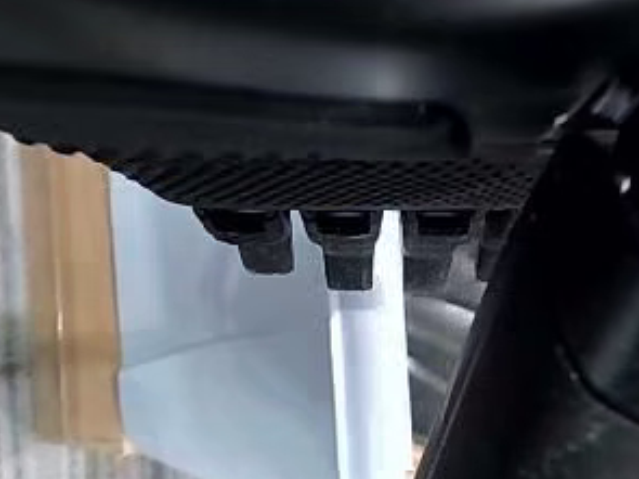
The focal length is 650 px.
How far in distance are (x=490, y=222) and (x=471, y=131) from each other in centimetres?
4.5

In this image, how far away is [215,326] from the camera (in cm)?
42.7

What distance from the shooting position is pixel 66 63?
0.069 m

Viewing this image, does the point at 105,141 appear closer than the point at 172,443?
Yes

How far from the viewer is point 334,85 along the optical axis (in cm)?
6.8

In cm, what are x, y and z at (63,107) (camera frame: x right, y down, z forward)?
(-2.6, -1.3, 7.4)

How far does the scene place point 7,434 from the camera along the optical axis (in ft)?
1.859

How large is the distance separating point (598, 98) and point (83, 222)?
0.577 metres

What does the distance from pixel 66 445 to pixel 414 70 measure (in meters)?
0.609

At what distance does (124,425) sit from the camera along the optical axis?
1.730 ft

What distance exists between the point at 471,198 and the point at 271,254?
0.217 ft

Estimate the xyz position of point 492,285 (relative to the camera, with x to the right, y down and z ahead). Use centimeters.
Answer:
(2.4, 0.6, 8.8)

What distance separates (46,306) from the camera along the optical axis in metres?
0.598

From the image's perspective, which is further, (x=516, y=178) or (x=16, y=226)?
(x=16, y=226)

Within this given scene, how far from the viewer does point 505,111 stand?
0.227ft

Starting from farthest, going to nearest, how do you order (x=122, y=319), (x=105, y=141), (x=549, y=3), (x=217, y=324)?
(x=122, y=319) → (x=217, y=324) → (x=105, y=141) → (x=549, y=3)

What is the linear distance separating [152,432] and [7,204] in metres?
0.236

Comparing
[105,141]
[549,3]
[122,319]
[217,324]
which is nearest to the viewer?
[549,3]

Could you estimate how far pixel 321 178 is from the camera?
9.7cm

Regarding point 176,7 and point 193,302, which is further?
point 193,302

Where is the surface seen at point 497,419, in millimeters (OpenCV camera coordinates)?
(24, 24, 84)

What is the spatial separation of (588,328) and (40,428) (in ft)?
1.958

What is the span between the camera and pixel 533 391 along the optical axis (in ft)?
0.259
